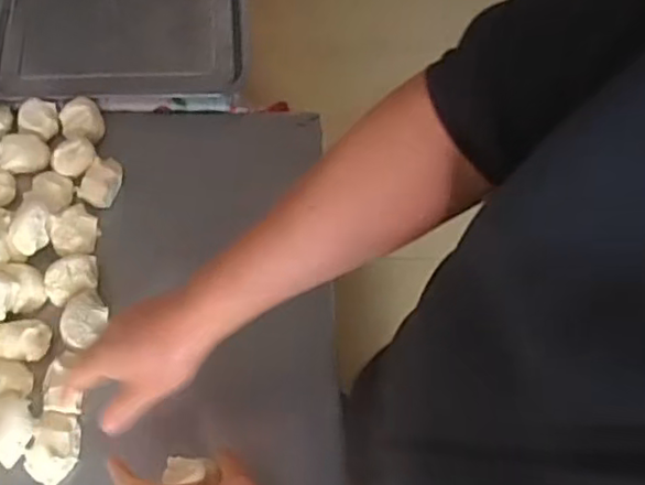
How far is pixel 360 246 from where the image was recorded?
0.470m

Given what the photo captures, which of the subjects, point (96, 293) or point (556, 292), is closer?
point (556, 292)

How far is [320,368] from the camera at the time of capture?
80.9 centimetres

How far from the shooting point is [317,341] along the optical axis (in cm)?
81.4

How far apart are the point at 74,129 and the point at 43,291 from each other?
0.644ft

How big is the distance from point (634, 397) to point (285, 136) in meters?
0.586

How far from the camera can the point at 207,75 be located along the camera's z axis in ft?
2.694

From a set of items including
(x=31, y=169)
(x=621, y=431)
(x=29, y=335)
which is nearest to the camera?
(x=621, y=431)

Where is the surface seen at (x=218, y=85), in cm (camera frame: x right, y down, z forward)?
(-12.5, -18.7, 80.6)

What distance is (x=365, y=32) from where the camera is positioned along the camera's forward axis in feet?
6.276

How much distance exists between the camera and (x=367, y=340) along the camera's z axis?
1.142 meters

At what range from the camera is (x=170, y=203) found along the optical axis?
0.755 metres

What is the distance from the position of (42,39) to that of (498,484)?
74.1 centimetres

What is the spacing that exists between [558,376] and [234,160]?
0.543 metres

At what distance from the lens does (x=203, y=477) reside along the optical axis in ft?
1.816

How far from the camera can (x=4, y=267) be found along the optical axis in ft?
2.190

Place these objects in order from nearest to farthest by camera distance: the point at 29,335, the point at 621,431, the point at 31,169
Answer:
the point at 621,431 < the point at 29,335 < the point at 31,169

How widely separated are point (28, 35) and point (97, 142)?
198mm

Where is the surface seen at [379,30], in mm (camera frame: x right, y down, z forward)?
(144, -584, 1922)

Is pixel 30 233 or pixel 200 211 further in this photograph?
pixel 200 211

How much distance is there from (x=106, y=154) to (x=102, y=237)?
3.97 inches

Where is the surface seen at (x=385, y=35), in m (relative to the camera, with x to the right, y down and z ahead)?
(0.161, -0.566, 1.917)
